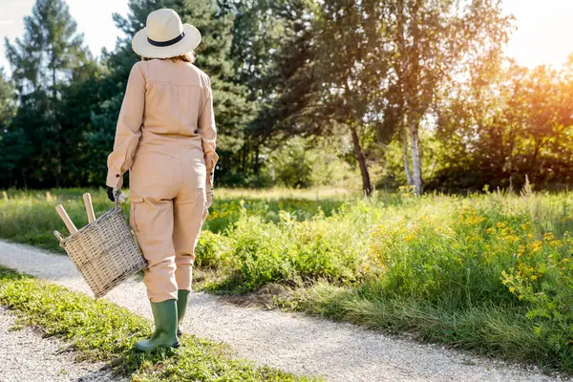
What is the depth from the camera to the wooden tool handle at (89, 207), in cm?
388.5
